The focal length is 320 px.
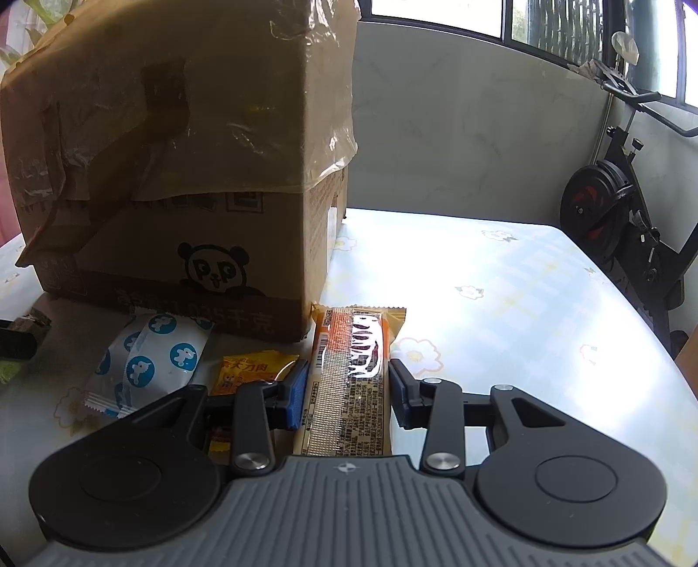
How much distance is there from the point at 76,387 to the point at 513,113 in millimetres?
1690

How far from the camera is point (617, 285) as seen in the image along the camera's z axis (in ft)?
3.70

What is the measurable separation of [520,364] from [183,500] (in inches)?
7.95

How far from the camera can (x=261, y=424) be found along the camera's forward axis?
71 mm

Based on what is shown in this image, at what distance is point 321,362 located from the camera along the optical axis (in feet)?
0.45

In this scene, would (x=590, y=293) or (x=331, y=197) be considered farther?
(x=590, y=293)

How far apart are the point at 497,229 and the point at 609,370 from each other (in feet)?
0.78

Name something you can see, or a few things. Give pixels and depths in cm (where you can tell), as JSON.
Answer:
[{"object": "exercise bike", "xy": [624, 196]}, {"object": "box", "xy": [183, 175], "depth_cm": 14.0}, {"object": "small yellow packet", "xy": [244, 371], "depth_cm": 16.2}, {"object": "flowered tablecloth", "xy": [502, 284], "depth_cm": 26.6}, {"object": "long orange snack bar", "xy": [349, 384], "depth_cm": 12.8}]

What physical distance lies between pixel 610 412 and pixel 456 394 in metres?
0.16

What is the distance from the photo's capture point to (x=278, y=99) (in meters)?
0.12

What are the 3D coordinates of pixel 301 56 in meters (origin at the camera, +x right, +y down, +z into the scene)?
(-0.019, -0.096, 0.109)

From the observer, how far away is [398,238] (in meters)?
0.33

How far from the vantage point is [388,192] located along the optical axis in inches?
57.90

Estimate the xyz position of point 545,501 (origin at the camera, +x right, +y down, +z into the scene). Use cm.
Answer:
(3.5, 3.7, 4.0)

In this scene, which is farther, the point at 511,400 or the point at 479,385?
the point at 479,385

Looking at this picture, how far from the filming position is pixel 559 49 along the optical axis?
1.10 m

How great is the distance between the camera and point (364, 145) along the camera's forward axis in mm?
1339

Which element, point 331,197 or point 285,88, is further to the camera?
point 331,197
